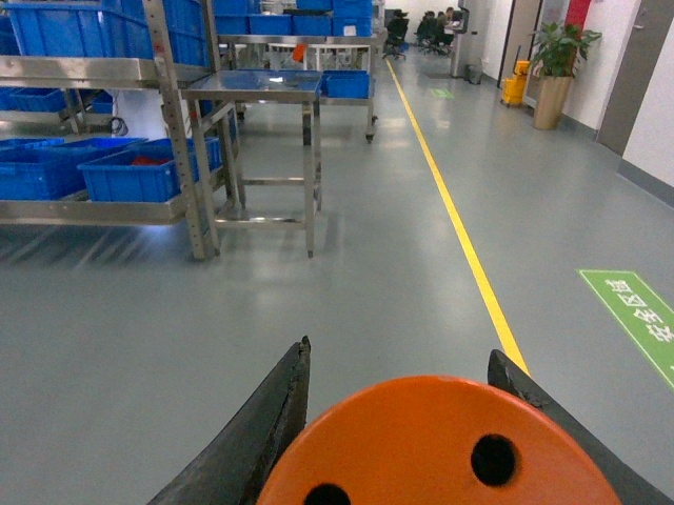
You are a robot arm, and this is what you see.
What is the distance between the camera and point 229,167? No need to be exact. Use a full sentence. Point 229,167 lies at roughly 2.40m from the camera.
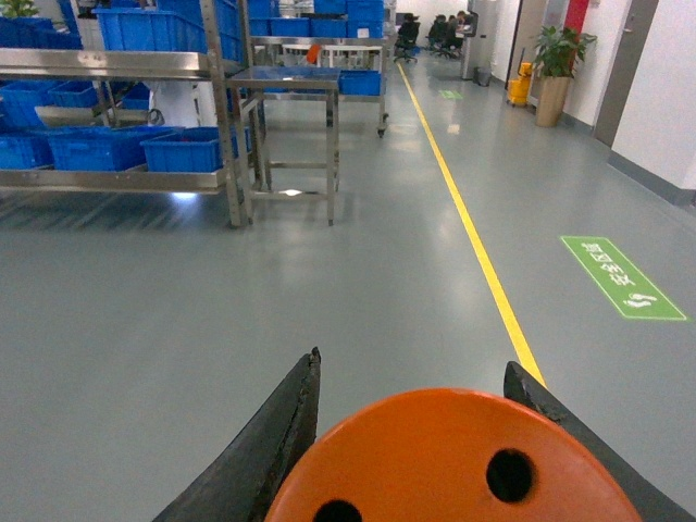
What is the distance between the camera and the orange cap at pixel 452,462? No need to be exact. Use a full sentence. The orange cap at pixel 452,462 lies at roughly 0.06m from the camera.
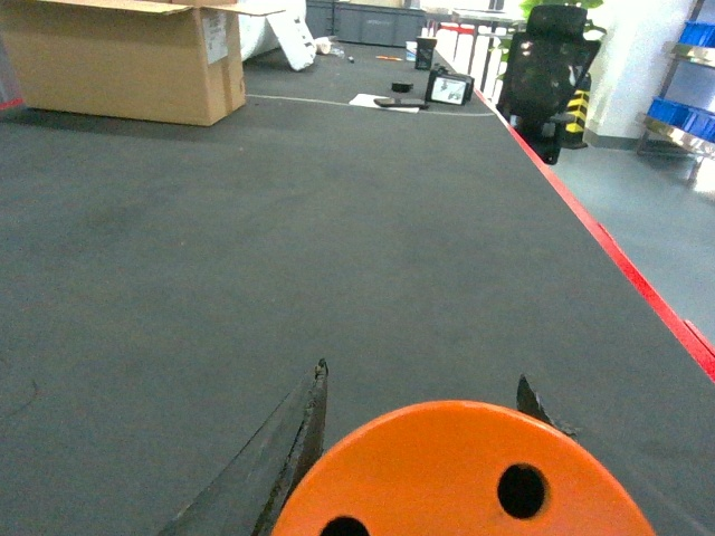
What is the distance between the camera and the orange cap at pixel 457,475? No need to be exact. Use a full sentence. The orange cap at pixel 457,475 lies at roughly 0.06m from the camera.
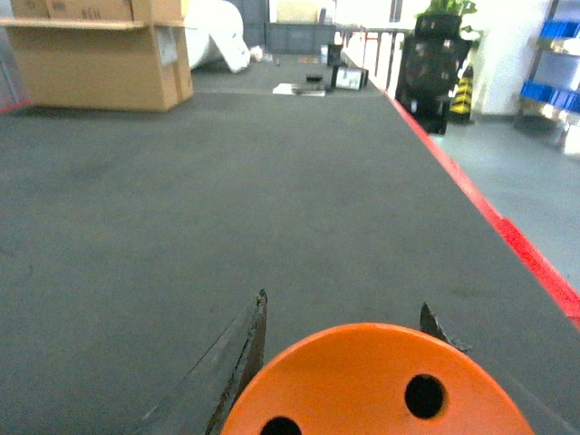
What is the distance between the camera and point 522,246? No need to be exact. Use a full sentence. Point 522,246 lies at roughly 0.55m from the camera.
